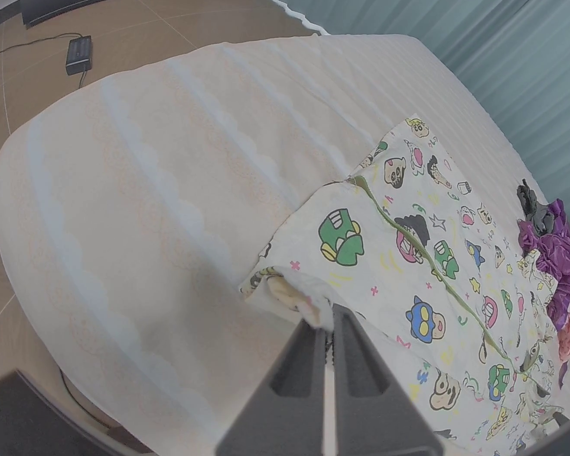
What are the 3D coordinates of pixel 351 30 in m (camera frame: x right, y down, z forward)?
(0.401, -1.332, 1.128)

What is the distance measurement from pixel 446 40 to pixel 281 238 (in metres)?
1.562

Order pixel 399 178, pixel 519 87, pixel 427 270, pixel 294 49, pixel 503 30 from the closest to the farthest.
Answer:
pixel 427 270 → pixel 399 178 → pixel 294 49 → pixel 503 30 → pixel 519 87

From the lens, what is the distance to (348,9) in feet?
3.397

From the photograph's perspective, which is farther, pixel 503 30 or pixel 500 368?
pixel 503 30

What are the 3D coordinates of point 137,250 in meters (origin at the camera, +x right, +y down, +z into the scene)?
(-0.094, 0.016, 0.135)

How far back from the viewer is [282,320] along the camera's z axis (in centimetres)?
15.0

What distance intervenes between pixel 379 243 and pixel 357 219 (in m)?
0.030

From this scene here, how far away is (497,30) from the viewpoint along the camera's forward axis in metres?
0.579

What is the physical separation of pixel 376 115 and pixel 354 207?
0.194 m

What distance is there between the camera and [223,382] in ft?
0.411

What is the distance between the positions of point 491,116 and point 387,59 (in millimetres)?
1157

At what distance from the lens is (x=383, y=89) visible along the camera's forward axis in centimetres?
34.5

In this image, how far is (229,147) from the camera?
0.186m

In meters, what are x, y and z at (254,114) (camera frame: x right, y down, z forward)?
(-0.034, -0.112, 0.210)

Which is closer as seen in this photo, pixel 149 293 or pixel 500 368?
pixel 149 293

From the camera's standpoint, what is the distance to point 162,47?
29.27 inches

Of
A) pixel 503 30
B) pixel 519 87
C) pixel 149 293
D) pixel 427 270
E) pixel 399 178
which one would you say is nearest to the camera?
pixel 149 293

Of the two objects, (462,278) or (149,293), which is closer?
(149,293)

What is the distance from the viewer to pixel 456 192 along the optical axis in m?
0.300

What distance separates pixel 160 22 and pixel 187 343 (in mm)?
1378

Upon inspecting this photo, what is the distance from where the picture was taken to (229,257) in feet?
0.509

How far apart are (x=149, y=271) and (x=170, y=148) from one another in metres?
0.093
